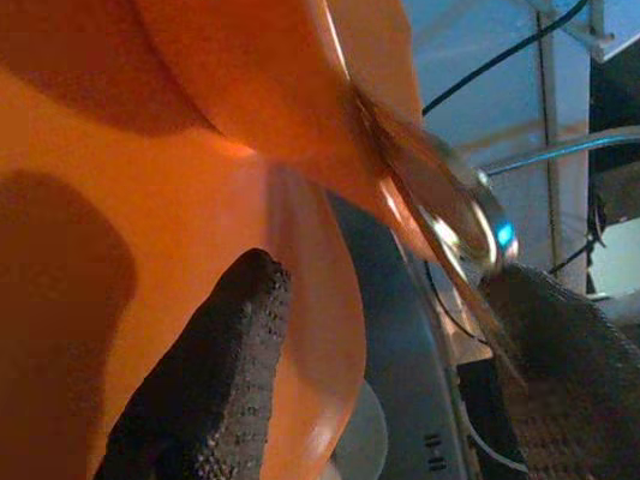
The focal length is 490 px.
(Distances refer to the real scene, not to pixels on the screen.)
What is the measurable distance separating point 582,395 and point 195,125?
0.12m

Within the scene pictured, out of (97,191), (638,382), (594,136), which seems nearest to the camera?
(638,382)

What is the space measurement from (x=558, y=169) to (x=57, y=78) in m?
0.58

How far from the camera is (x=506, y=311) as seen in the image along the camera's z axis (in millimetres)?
78

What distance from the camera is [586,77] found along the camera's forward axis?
46.8 centimetres

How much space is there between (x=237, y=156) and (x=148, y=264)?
6.2cm

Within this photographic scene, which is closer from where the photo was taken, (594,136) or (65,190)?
(65,190)

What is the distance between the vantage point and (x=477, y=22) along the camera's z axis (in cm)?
43.8

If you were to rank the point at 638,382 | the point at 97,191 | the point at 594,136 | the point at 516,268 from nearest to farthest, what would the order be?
the point at 638,382
the point at 516,268
the point at 97,191
the point at 594,136

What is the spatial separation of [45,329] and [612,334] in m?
0.09

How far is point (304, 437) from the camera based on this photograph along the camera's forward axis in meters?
0.14

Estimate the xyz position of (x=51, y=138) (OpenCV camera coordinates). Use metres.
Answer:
(-0.052, -0.020, 0.095)

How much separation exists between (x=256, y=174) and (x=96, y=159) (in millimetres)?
73

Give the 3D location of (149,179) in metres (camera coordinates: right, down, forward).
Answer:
(-0.041, -0.015, 0.118)

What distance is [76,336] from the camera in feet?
0.29

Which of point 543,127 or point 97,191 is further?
point 543,127

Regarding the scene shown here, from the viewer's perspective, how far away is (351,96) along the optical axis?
0.08 m

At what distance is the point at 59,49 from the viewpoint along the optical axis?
10.1 centimetres

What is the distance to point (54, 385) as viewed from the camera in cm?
8.0

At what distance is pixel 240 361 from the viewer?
69 mm

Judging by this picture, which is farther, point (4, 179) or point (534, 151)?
point (534, 151)

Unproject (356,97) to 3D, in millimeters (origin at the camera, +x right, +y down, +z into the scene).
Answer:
(6, -24, 81)
